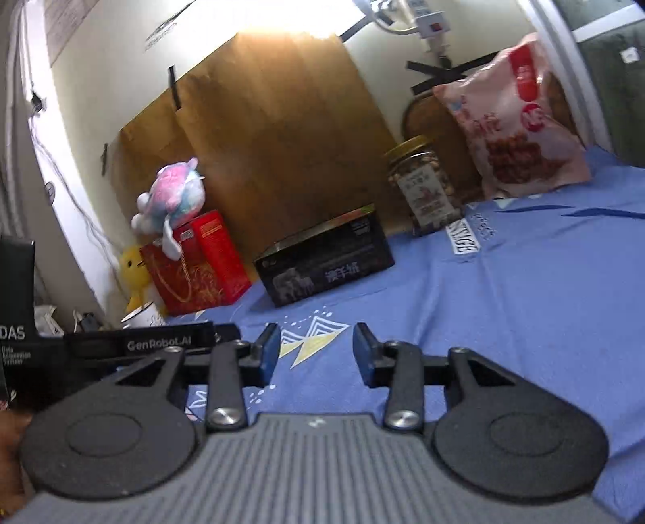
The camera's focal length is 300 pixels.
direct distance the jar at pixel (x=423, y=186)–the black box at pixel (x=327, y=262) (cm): 20
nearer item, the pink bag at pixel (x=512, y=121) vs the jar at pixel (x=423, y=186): pink bag
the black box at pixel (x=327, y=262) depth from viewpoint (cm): 43
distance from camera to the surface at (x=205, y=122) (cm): 60
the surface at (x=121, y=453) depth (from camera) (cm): 4
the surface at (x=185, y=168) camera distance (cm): 59
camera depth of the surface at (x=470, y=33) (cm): 40
